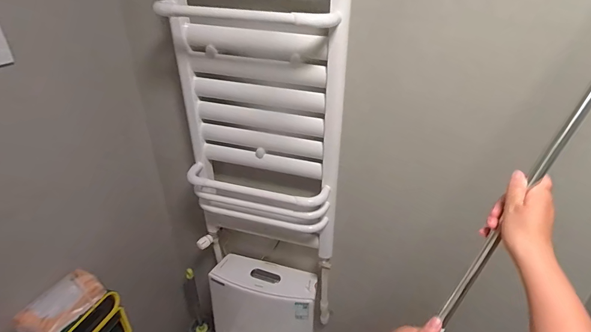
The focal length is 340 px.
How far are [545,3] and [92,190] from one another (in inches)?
48.76

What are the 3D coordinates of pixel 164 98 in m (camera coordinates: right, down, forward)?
(-0.407, -0.210, 1.103)

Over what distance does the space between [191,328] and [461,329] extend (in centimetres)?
114.0

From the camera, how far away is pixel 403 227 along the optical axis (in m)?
1.275

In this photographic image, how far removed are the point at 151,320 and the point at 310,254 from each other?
75.0cm

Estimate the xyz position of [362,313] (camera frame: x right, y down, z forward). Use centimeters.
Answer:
(26.1, 56.8, 129.5)

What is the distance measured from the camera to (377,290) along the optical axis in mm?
1302

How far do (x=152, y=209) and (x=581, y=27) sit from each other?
1.306 metres

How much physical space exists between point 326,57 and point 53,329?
88.2 cm

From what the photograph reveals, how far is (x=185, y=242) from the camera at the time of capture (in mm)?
1346

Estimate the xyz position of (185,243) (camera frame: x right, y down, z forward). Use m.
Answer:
(-0.420, 0.299, 1.350)

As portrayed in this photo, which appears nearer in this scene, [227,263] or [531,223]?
[531,223]

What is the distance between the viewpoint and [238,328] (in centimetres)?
127.8

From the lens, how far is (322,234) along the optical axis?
1021 millimetres

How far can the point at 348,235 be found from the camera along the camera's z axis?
1.352 m

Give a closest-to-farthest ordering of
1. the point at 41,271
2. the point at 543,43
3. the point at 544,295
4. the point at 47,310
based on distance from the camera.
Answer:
the point at 544,295 → the point at 543,43 → the point at 47,310 → the point at 41,271

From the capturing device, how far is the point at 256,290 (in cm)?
114.4

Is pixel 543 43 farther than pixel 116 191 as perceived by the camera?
No

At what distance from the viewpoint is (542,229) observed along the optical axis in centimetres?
39.0

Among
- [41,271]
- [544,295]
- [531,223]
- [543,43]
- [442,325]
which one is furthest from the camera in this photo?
[41,271]

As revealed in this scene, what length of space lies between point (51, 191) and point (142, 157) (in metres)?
0.301

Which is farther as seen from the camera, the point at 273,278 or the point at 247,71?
the point at 273,278

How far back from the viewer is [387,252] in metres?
1.302
